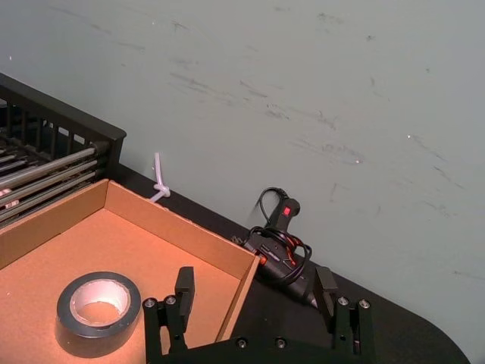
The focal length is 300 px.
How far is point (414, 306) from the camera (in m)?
0.418
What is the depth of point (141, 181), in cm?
44.5
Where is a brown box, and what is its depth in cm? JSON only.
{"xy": [103, 227], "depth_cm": 33.3}
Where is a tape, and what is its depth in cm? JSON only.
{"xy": [88, 333], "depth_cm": 20.6}
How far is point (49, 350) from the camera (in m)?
0.212
